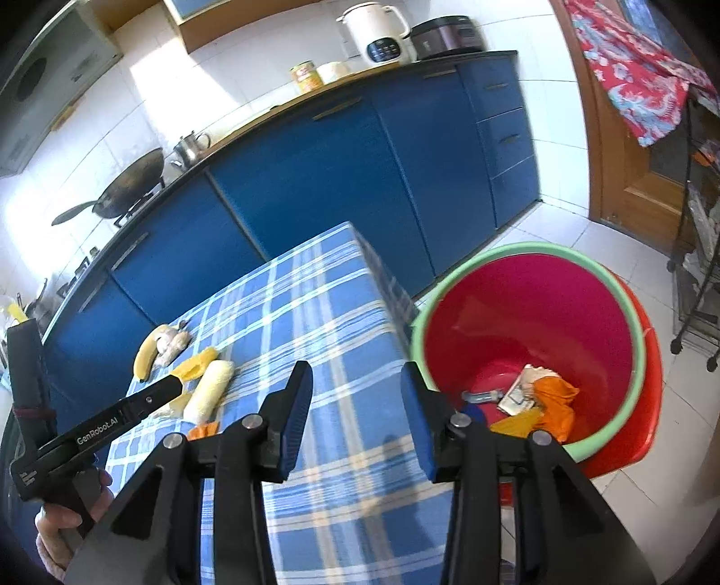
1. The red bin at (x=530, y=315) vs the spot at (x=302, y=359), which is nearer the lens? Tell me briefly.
The spot at (x=302, y=359) is closest.
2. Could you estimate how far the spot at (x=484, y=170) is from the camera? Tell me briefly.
About 89.3 centimetres from the camera.
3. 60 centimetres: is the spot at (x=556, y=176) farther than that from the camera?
Yep.
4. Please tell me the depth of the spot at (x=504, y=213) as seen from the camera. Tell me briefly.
Looks like 104.4 centimetres.
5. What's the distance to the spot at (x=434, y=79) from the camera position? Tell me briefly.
That's 64.4 centimetres.
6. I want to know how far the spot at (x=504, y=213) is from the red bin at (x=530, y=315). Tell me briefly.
I'd say 91.1 centimetres.
